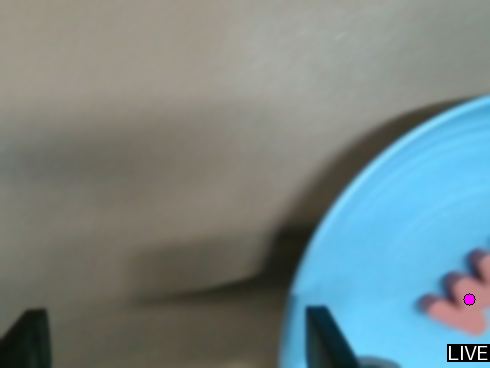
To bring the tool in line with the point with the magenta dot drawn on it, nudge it right.
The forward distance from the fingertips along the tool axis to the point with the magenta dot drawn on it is 1 cm.
